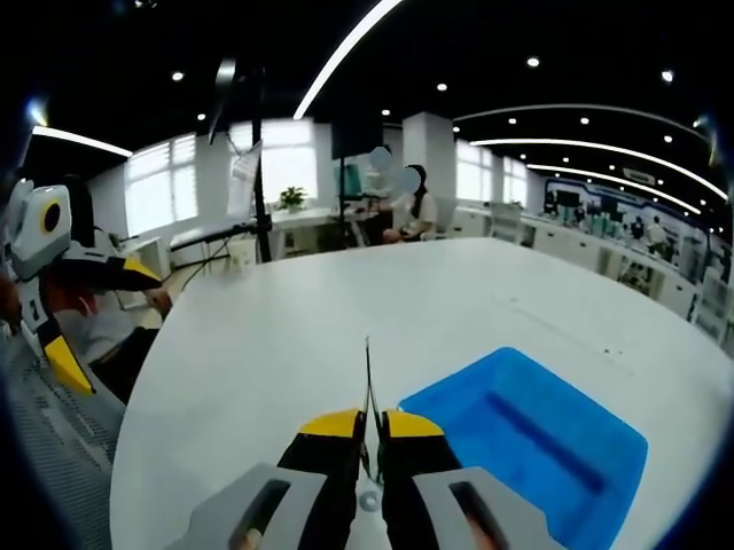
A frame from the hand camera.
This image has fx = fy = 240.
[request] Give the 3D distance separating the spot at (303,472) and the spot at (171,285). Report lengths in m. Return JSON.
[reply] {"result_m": 3.96}
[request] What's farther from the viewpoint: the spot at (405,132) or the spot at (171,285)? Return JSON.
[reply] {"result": "spot at (405,132)"}
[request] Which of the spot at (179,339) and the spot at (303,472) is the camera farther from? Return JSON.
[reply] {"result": "spot at (179,339)"}
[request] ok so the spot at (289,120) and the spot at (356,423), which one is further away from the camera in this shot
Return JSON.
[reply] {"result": "spot at (289,120)"}
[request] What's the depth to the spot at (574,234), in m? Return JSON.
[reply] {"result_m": 1.69}
